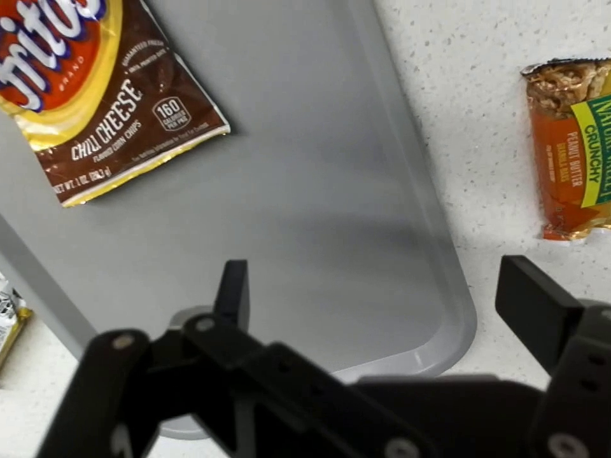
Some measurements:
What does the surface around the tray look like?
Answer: A white, speckled countertop
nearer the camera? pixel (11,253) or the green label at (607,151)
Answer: The green label at (607,151).
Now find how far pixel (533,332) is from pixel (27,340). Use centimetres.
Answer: 39.6cm.
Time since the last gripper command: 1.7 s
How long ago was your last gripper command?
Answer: The last gripper command was 1.7 seconds ago.
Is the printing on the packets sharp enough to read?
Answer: Yes, much of the printing on the packets is clear enough to read.
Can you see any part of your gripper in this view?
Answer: Yes, black gripper parts are visible along the bottom of the view.
